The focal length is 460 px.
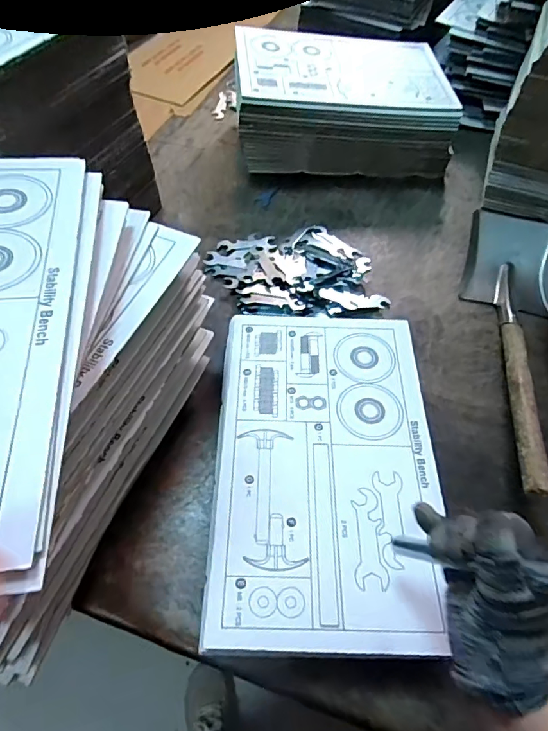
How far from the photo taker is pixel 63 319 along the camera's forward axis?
333mm

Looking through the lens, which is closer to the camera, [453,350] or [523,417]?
[523,417]

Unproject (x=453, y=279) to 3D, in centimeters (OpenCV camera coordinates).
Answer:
(28.2, -13.4, 72.4)

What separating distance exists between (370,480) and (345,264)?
37.3 centimetres

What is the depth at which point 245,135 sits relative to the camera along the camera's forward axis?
0.78 meters

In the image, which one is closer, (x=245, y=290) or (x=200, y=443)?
(x=200, y=443)

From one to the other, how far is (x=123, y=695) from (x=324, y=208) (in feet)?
4.26

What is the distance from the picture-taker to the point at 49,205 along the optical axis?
403 mm

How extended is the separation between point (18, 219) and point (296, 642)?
43.0 cm

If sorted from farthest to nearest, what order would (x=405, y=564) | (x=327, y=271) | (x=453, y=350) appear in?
(x=327, y=271), (x=453, y=350), (x=405, y=564)

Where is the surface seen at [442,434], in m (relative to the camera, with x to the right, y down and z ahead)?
(0.206, 0.084, 0.565)

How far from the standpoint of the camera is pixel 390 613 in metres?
0.40

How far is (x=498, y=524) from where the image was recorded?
0.953ft

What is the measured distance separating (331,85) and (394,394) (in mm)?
563

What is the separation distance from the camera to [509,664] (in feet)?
0.94

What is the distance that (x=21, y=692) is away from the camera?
3.478ft

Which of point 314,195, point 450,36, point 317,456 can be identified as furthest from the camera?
point 450,36

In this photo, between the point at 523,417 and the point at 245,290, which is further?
the point at 245,290

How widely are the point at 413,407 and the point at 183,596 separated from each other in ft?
1.04

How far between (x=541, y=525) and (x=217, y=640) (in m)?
0.36

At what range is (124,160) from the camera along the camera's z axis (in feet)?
2.12

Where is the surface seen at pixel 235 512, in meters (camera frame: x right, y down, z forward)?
(-0.038, 0.146, 0.458)

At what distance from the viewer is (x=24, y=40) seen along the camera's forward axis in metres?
0.47
